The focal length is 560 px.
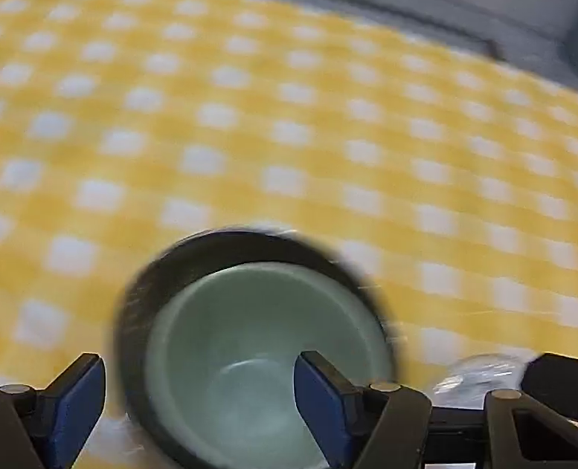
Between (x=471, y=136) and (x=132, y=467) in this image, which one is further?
(x=471, y=136)

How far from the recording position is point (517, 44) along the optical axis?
5.150ft

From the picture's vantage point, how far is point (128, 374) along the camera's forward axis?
201 millimetres

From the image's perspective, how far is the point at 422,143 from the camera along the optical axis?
0.479m

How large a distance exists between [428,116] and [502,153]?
8.0 centimetres

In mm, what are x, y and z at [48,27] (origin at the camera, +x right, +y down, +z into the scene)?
(-227, -203, 476)

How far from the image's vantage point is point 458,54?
23.70 inches

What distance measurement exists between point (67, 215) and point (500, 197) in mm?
352

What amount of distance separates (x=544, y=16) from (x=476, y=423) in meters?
1.885

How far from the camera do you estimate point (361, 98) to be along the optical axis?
499 millimetres

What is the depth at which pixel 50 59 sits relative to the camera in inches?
17.60

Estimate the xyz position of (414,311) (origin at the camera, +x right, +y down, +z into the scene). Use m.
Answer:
(0.085, 0.051, 0.366)

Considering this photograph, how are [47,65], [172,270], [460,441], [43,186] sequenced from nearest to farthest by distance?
[460,441] → [172,270] → [43,186] → [47,65]

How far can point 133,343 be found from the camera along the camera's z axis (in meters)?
0.209

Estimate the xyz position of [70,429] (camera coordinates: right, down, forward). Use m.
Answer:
(-0.044, 0.040, 0.102)

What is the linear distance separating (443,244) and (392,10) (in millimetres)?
1272

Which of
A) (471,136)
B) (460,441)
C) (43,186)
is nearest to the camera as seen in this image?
(460,441)

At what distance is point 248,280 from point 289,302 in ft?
0.067

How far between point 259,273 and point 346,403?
131mm

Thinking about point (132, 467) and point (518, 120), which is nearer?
point (132, 467)

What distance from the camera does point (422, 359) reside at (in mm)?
345

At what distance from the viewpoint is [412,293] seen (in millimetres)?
376

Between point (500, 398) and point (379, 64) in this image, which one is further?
point (379, 64)
